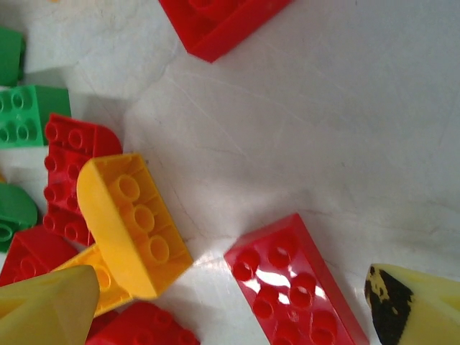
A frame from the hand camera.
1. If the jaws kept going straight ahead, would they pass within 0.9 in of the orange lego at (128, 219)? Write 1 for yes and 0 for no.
0
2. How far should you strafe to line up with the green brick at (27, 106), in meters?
0.104 m to the left
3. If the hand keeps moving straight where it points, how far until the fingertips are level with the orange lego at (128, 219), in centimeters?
3.1 cm
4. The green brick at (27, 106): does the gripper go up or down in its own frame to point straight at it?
up
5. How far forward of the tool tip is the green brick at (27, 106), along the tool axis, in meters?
0.075 m
